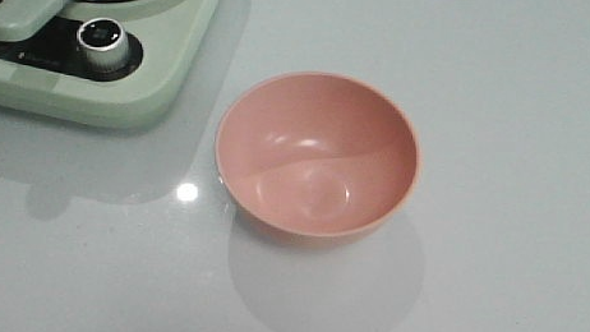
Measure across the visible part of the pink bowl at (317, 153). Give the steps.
Physical span: about 13.2 cm
Opposite edges: (216, 155), (418, 155)
Span in pixels = 418 - 216 = 202 px
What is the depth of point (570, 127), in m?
0.499
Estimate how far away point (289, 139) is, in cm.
46.0
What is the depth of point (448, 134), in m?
0.491
